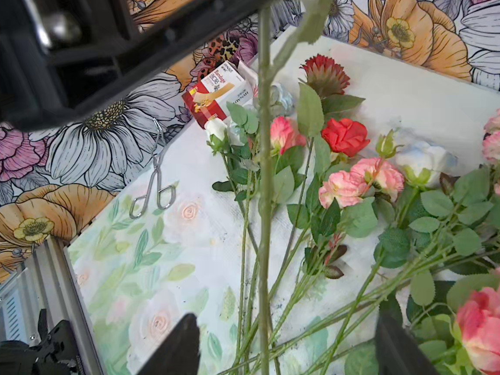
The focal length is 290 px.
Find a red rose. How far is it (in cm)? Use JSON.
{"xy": [346, 134], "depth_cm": 45.7}
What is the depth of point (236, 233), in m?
0.48
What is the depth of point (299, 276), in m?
0.42
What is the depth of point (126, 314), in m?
0.48
